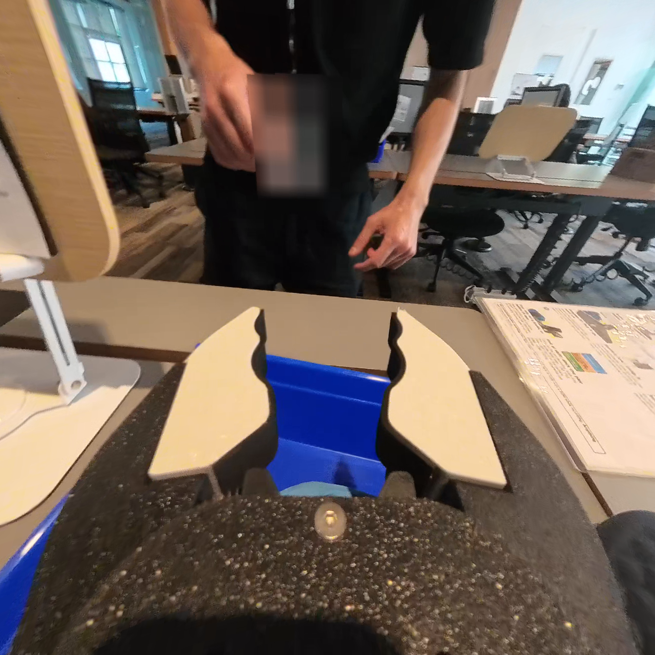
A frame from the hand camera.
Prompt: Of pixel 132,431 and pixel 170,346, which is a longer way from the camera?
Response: Pixel 170,346

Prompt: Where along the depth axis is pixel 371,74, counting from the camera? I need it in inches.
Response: About 15.5 inches

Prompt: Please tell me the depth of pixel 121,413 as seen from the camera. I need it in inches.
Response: About 11.0 inches

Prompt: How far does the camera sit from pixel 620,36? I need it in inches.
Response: About 189.8 inches

